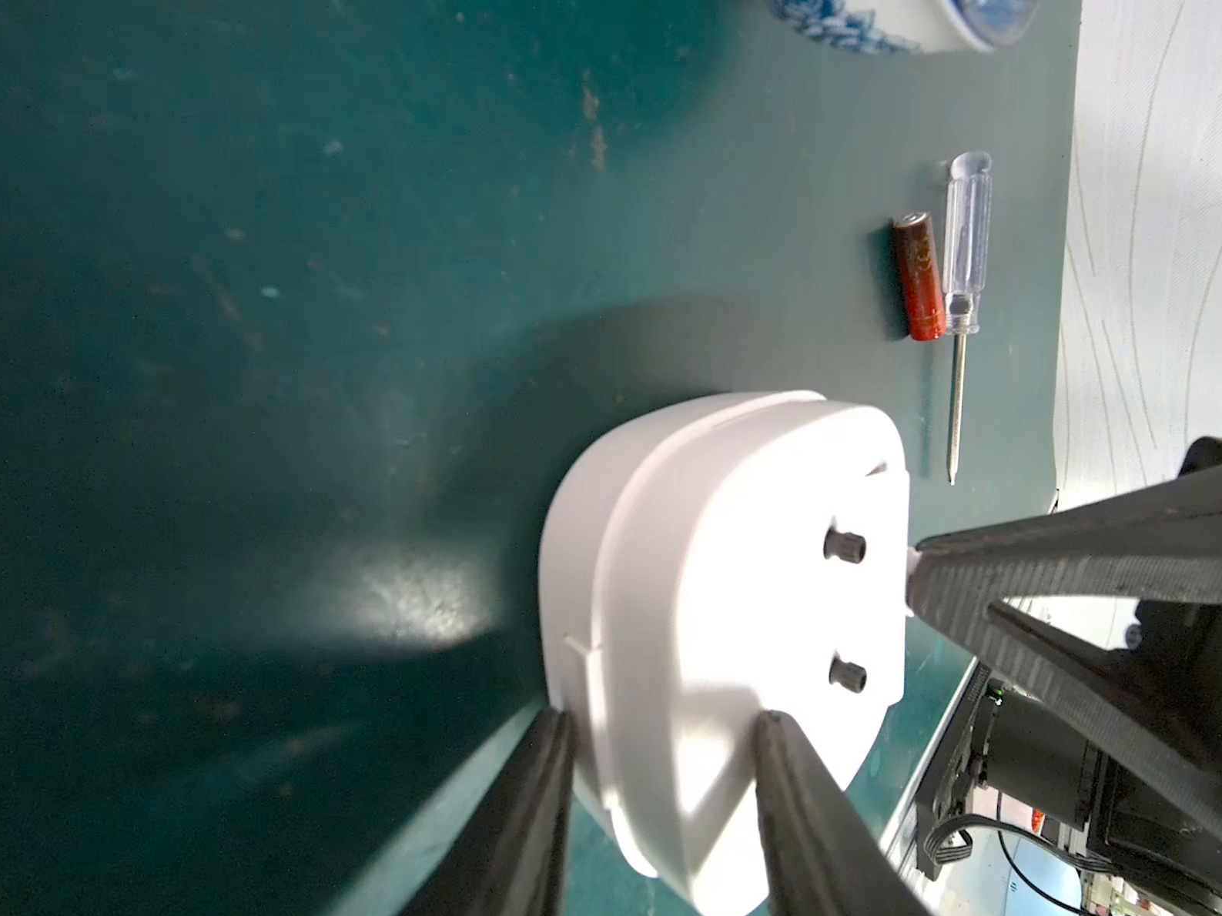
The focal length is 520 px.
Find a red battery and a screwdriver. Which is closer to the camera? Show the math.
Red battery: pixel (912, 232), depth ≈ 19.2 cm
Screwdriver: pixel (969, 194), depth ≈ 23.1 cm
Depths: 19.2 < 23.1
Closer to the camera: red battery
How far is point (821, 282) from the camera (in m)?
0.17
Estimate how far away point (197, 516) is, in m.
0.06
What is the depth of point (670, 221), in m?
0.12
